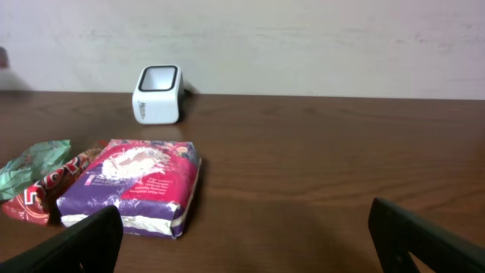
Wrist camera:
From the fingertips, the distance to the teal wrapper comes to 381 mm.
